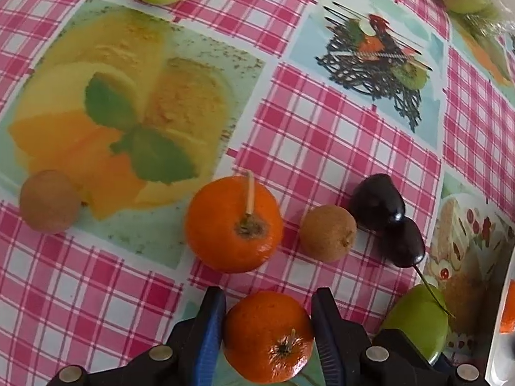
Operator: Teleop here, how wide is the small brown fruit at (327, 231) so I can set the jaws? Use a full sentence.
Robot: The width of the small brown fruit at (327, 231) is 0.9 inches.
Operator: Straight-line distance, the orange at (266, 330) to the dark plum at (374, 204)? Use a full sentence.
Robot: The estimated distance from the dark plum at (374, 204) to the orange at (266, 330) is 3.0 inches.
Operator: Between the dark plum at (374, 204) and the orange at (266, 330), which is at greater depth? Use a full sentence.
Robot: Comparing the dark plum at (374, 204) with the orange at (266, 330), the object at greater depth is the dark plum.
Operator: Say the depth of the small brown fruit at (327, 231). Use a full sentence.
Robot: The small brown fruit at (327, 231) has a depth from the camera of 5.0 inches.
